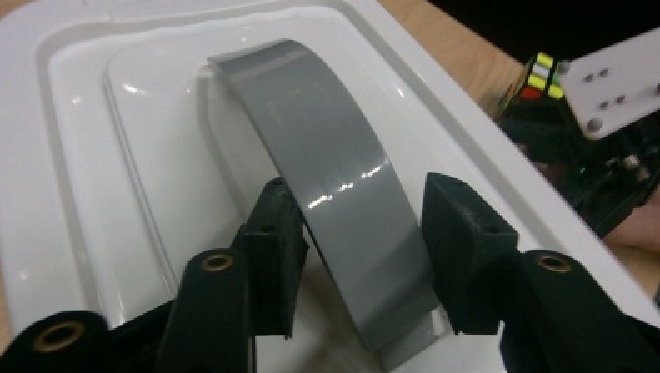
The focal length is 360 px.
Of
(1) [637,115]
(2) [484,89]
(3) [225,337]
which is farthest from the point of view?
(2) [484,89]

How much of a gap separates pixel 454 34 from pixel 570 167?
24.7 cm

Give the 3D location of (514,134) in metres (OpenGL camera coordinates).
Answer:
(0.139, 0.040, -0.273)

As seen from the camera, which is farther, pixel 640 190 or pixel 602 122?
pixel 640 190

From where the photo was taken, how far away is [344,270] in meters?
0.093

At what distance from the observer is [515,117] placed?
11.01 inches

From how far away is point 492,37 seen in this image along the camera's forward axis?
53.4 centimetres

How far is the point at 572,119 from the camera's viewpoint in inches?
9.51

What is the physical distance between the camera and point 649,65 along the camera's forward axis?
18.9 centimetres

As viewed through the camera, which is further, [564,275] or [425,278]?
[425,278]

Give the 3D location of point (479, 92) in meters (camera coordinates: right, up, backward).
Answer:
(0.153, 0.097, -0.372)

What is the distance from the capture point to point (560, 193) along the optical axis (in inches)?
9.08

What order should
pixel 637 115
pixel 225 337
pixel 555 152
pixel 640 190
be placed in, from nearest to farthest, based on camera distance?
pixel 225 337 → pixel 637 115 → pixel 640 190 → pixel 555 152

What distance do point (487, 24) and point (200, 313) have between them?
0.591m

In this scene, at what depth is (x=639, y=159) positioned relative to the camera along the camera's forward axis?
0.686 ft

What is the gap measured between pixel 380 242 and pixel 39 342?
7.4cm

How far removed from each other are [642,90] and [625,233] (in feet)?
0.422

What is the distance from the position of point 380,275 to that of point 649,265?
308 mm

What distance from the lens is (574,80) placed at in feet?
0.675

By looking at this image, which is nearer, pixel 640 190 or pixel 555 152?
pixel 640 190

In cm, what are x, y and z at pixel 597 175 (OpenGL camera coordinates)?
(16.6, 0.7, -22.3)

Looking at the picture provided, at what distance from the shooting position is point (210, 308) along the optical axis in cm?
6.1

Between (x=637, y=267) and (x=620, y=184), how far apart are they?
11.2cm
